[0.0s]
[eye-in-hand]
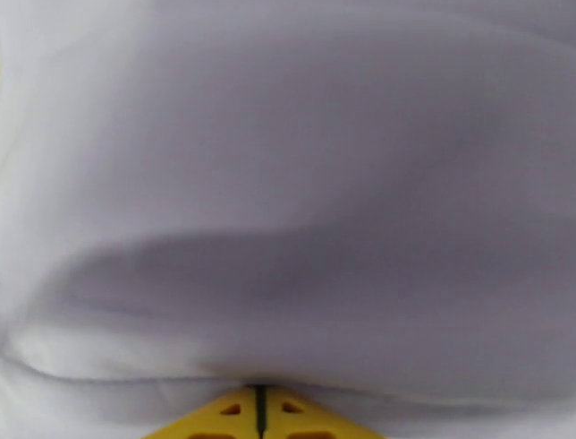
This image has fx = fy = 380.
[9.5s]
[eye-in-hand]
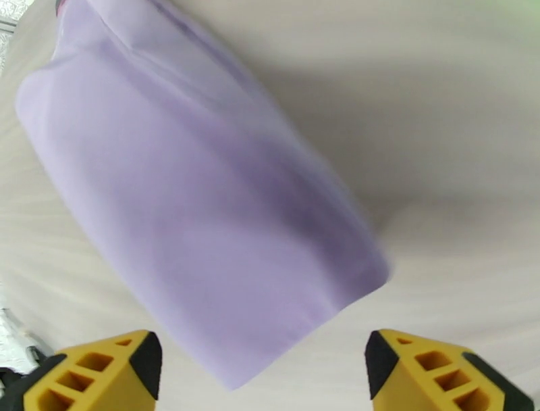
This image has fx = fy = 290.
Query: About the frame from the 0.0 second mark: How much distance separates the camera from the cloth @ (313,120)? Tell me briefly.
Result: 8.6 cm.
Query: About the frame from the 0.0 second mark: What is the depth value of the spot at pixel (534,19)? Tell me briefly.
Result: Close to 6.7 cm.
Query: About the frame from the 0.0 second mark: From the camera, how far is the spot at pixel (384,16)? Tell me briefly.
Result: Depth: 7.8 cm.
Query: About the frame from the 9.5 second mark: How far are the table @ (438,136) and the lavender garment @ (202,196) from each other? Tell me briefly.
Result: About 15.5 cm apart.
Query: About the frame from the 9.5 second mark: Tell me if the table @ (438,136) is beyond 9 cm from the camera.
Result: Yes
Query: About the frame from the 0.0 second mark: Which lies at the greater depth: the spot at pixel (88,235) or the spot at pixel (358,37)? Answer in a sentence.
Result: I'd go with the spot at pixel (88,235).
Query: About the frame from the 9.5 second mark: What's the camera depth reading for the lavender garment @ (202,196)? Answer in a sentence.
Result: The camera is 18.7 cm from the lavender garment @ (202,196).
